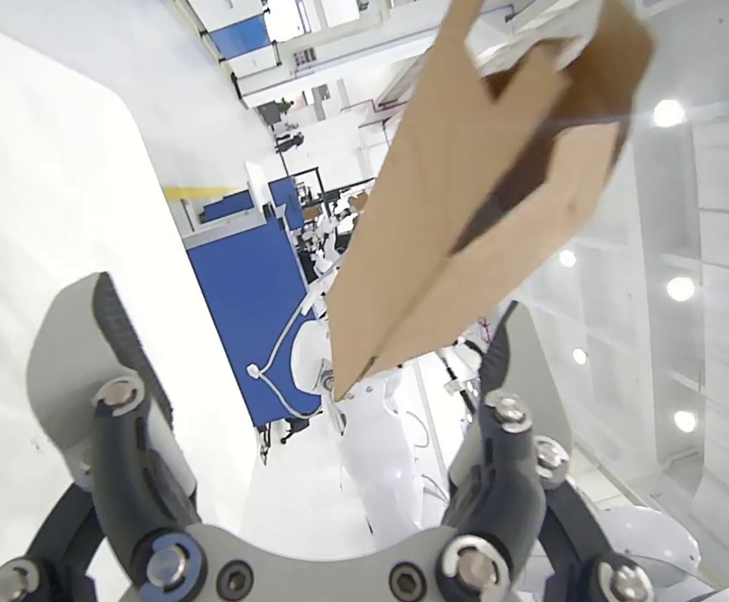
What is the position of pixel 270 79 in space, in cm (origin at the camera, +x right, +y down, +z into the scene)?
(-137.7, -328.7, 584.7)

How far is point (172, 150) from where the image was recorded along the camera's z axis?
2.84 metres

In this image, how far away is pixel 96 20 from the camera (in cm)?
213.8

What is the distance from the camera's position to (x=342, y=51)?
5.64m

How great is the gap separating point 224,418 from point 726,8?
202.66 inches

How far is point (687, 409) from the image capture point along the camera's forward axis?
16.716 ft

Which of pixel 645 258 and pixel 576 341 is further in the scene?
pixel 576 341

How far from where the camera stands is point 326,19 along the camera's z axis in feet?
19.53

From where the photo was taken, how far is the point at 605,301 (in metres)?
5.44

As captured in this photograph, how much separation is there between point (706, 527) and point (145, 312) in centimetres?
691.1

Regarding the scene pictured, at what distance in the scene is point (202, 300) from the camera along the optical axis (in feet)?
2.07

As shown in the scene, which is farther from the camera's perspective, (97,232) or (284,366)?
(284,366)

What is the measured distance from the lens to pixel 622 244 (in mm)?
4931

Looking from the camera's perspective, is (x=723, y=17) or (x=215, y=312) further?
(x=723, y=17)

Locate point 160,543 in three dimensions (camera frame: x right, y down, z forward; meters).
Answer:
(-0.032, 0.038, 0.059)

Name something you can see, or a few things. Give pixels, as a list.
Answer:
- carton (469,178)

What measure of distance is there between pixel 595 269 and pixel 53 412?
6.13 meters

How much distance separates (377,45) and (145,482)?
6.65 metres
